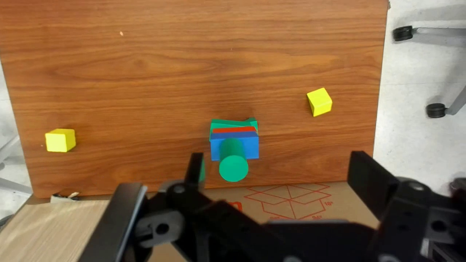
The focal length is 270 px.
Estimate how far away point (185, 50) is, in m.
0.406
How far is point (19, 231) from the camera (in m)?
0.421
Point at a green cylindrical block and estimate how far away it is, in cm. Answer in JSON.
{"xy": [233, 167], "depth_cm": 27.7}
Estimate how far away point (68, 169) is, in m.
0.451
